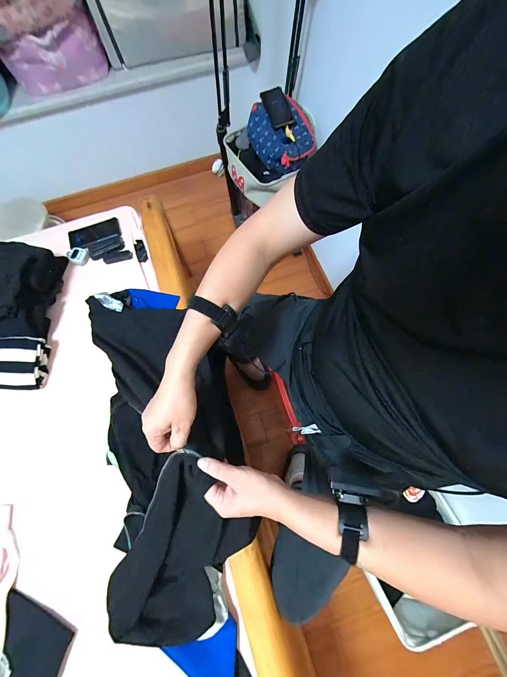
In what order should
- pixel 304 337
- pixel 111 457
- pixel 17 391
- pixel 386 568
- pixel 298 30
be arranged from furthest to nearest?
pixel 298 30 > pixel 17 391 > pixel 111 457 > pixel 304 337 > pixel 386 568

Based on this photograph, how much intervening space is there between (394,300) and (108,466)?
2.312 feet

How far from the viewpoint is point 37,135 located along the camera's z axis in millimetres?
1288

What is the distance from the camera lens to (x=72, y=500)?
0.604 m

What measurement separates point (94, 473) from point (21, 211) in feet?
4.232

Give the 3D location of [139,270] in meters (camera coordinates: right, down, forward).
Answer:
(-0.357, -0.211, 0.796)

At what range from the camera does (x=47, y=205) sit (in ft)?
4.567

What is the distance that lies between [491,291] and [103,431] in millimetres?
770

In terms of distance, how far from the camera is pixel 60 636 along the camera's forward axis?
52.5 centimetres

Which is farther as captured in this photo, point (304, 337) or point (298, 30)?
point (298, 30)

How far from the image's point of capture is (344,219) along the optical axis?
271mm

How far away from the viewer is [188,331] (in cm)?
36.7

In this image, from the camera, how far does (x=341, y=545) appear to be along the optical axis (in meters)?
0.317

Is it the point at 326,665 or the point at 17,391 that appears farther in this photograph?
the point at 326,665

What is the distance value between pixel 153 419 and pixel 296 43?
1.140 meters

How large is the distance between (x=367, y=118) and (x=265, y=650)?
32.27 inches

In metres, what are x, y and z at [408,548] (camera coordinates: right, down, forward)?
(0.179, 0.243, 0.294)

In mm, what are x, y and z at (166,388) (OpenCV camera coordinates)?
(-124, 71, 362)

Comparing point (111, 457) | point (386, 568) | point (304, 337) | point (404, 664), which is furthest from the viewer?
point (404, 664)

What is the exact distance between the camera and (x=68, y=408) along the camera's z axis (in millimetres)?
676

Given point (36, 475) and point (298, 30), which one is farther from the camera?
point (298, 30)

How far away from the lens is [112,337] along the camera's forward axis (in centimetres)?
64.9

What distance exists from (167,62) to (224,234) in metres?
0.765
